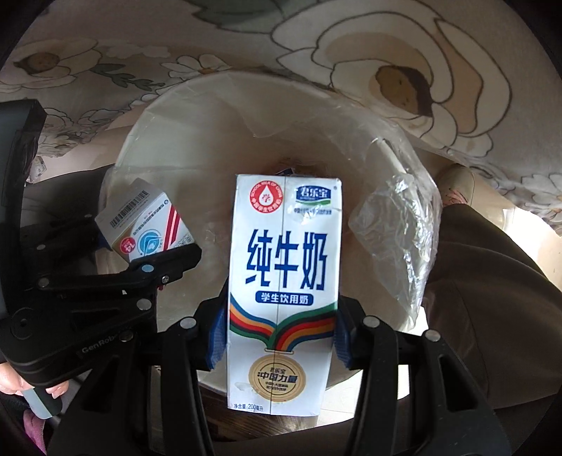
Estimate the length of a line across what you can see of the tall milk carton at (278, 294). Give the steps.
Real size ≈ 4.7 cm
Opposite edges: (229, 292), (337, 298)
Size in pixels = √((337 - 229)² + (298 - 292)²) = 108 px
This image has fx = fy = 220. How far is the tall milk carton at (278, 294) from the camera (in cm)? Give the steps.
Depth = focal length · real size / size in pixels = 220 · 4.7 / 108 = 9.6 cm
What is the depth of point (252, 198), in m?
0.094
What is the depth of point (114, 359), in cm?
4.7
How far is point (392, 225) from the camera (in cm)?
10.2
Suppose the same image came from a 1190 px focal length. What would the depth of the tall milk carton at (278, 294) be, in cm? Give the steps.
Depth = focal length · real size / size in pixels = 1190 · 4.7 / 108 = 51.8 cm
